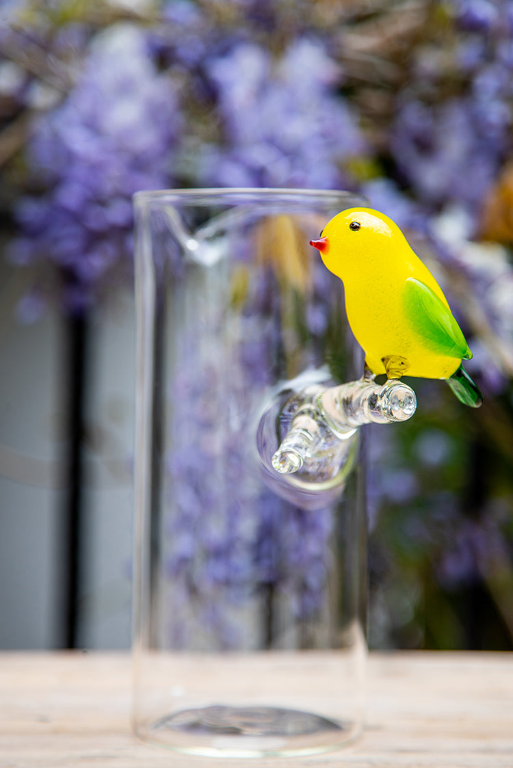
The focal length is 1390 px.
[request] need distance the purple wisteria flower at (98, 164) to the clear glass cylinder at (217, 496)
Give it in inches. Answer in a sentence.
[reply] The real-world distance between the purple wisteria flower at (98, 164) and the clear glass cylinder at (217, 496) is approximately 13.2 inches.
[request] need distance the glass rim at (240, 193) to the yellow glass bird at (395, 301)
Give it in inches. Answer in a sentence.
[reply] The real-world distance between the glass rim at (240, 193) and the yellow glass bird at (395, 301) is approximately 3.6 inches.
[request] need distance the glass base at (248, 731) to the glass branch handle at (323, 433)
Give it in inches. Answer in a sentence.
[reply] The real-world distance between the glass base at (248, 731) and the glass branch handle at (323, 433) is approximately 4.1 inches.
[request] Can I get the width of the yellow glass bird (inches)? Answer in a sentence.
[reply] A grasp on the yellow glass bird requires a jaw opening of about 1.1 inches.
[request] What does the glass rim measure lengthwise (inches)? Answer in a sentence.
[reply] Judging from the image, the glass rim is about 3.1 inches long.
